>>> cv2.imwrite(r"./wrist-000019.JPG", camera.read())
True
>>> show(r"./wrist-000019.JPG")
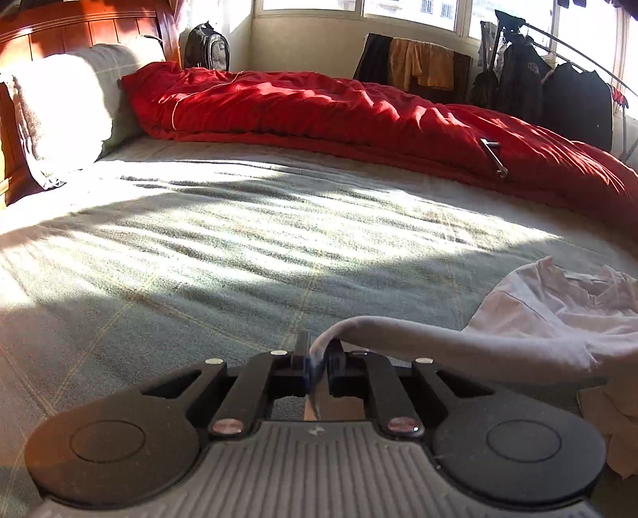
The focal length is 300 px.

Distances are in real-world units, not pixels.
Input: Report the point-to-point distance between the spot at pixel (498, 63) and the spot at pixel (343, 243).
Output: 1.74 m.
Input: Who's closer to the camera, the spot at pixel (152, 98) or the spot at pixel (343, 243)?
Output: The spot at pixel (343, 243).
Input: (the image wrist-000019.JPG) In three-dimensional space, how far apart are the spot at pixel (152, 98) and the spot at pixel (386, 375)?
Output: 0.88 m.
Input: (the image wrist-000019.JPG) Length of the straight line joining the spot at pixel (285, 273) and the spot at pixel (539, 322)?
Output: 0.28 m.
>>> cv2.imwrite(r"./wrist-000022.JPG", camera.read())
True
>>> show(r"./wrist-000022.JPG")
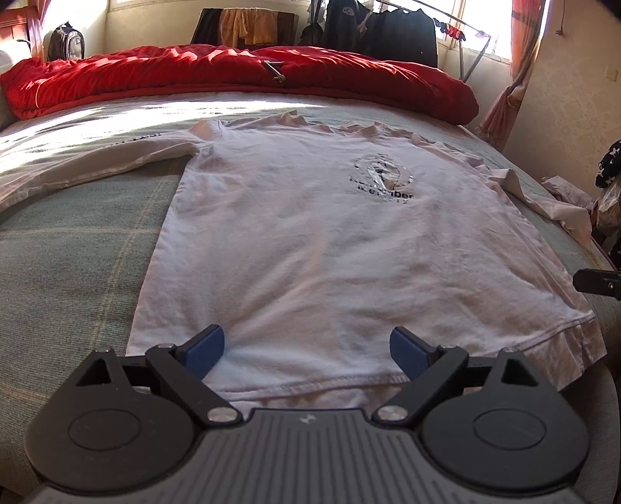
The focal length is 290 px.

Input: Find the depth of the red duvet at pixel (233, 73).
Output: 0.67 m.
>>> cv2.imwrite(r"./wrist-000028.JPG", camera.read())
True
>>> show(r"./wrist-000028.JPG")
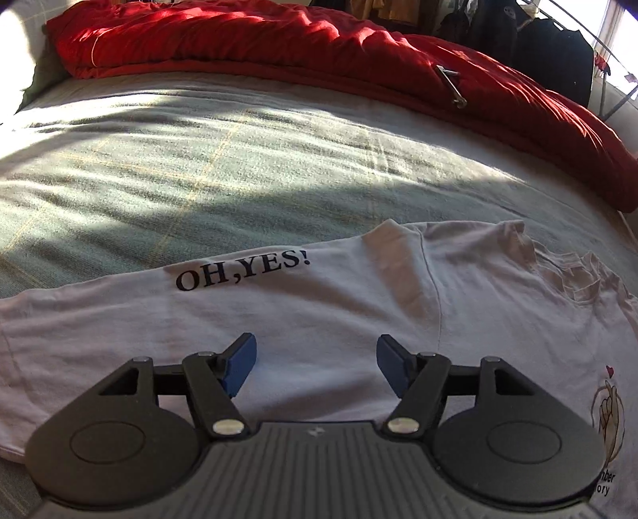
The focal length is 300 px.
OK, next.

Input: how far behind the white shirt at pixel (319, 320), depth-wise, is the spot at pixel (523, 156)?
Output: 0.29 m.
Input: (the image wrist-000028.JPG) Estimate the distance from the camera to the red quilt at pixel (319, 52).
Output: 0.44 m.
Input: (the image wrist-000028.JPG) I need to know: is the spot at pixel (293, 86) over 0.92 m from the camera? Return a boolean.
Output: False
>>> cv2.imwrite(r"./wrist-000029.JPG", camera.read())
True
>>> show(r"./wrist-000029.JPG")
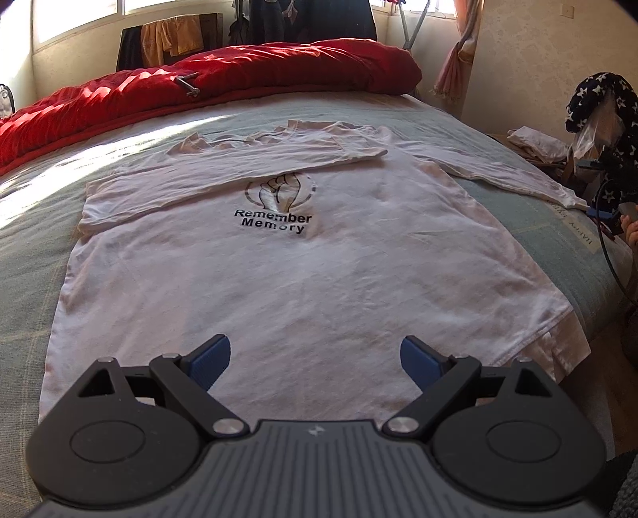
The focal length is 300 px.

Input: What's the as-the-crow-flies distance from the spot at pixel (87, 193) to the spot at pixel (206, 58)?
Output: 0.74 m.
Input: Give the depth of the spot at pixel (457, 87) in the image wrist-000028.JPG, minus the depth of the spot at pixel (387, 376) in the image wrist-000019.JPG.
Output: 0.38 m.
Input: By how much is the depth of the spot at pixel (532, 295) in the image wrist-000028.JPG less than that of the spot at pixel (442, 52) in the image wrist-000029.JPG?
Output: 1.40 m.
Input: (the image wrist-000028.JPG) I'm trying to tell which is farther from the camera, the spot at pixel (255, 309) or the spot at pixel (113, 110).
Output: The spot at pixel (113, 110).
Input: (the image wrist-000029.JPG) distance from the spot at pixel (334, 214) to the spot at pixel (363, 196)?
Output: 0.05 m.
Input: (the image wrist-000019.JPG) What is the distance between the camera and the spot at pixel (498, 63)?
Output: 1.16 m.
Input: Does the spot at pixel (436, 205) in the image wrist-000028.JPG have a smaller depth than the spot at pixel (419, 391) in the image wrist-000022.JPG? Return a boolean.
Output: False
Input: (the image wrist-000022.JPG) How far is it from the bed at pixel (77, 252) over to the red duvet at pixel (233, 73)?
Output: 0.72 m.
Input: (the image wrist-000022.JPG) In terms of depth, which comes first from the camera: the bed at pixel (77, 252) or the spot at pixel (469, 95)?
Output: The bed at pixel (77, 252).
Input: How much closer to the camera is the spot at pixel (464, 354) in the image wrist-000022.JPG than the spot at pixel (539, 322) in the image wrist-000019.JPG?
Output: 0.16 m.
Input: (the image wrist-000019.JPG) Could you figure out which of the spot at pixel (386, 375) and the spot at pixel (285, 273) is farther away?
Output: The spot at pixel (285, 273).
